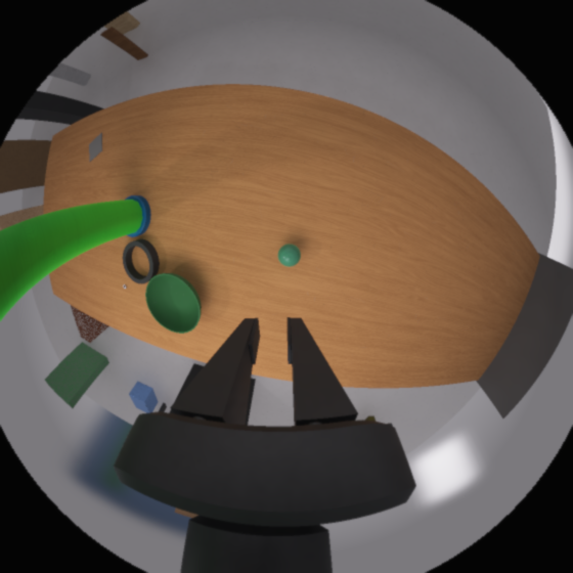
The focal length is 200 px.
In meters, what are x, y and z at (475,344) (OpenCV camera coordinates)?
(0.673, 0.206, 0.454)

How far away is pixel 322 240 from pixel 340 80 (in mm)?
1422

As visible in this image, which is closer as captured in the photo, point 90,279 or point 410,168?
point 410,168

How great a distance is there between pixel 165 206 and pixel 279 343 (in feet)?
1.255

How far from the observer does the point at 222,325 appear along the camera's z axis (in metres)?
0.419

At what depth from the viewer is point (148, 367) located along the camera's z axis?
5.860ft

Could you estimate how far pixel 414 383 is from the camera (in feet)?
1.660

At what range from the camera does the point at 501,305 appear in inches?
15.55

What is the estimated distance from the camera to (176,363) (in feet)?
5.623

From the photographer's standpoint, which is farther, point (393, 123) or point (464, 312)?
point (464, 312)

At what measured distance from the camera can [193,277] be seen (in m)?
0.376

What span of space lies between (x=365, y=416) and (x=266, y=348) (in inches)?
98.28

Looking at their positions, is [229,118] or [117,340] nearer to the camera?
[229,118]

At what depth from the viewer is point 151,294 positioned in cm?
35.9

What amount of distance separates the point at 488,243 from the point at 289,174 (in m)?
0.545

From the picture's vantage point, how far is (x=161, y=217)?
32.7cm

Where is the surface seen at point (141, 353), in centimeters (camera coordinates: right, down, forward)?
(-161.0, 74.5, 170.1)
